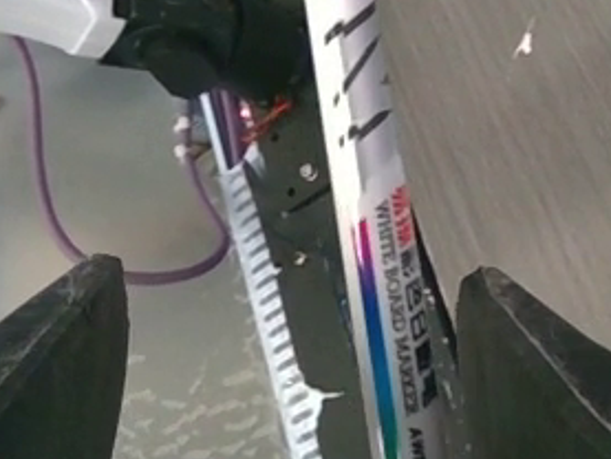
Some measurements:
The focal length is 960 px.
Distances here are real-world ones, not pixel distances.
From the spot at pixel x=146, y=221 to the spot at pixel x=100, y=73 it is 15 cm.
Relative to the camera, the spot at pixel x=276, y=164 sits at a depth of 60 cm.
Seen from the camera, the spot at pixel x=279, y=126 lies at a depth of 61 cm.
